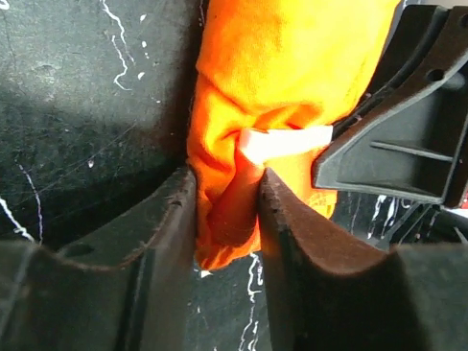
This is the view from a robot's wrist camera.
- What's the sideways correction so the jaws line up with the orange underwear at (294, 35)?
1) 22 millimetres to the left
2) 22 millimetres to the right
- 2)
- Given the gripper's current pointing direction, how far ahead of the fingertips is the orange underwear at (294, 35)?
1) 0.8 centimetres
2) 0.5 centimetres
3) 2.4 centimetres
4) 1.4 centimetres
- 3)
